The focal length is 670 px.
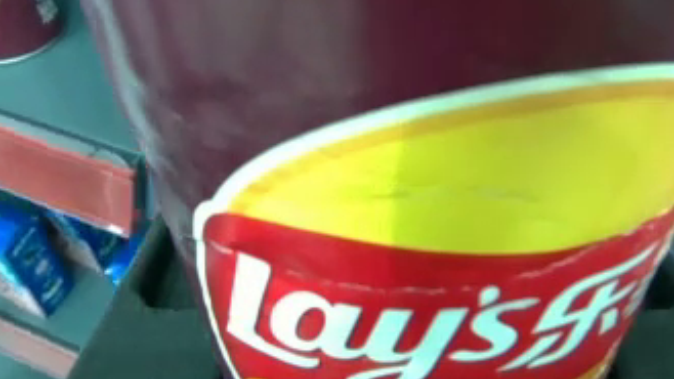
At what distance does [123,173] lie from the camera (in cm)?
35.7

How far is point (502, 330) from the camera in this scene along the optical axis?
6.2 cm

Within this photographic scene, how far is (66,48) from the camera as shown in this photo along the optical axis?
41.3 cm

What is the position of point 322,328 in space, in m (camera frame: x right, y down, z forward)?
(-0.001, 0.013, 0.063)

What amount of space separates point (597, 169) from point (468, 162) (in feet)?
0.03

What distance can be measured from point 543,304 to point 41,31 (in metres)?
0.41

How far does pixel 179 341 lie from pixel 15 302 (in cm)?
76.0

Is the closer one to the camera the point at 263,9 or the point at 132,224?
the point at 263,9

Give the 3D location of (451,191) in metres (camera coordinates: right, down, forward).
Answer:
(0.009, 0.000, 0.051)

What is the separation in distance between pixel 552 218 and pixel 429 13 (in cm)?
2.1

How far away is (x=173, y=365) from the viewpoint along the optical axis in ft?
0.26

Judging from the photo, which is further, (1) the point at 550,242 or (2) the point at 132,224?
(2) the point at 132,224

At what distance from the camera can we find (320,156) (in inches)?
1.98

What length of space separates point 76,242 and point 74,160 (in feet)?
1.31

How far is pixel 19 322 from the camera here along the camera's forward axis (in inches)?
29.41

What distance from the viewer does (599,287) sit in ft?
0.20

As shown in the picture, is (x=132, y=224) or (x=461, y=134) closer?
(x=461, y=134)

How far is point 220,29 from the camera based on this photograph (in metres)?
0.05

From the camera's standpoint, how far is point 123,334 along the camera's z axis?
8.4cm

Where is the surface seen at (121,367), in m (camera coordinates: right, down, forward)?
(-0.025, 0.021, 0.080)
